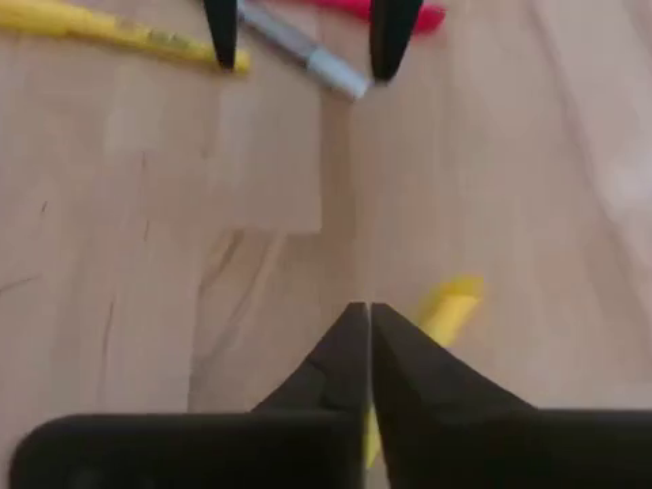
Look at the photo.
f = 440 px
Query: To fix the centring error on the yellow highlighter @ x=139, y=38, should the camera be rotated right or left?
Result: left
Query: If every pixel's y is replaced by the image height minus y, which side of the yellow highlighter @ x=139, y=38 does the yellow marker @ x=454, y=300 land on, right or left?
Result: right
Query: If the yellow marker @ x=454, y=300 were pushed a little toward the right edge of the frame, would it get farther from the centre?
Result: yes
